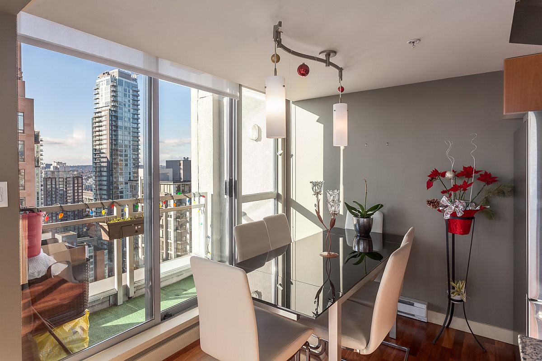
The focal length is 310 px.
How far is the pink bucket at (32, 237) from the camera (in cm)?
179.5
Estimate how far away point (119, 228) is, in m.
2.24
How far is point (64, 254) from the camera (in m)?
1.94
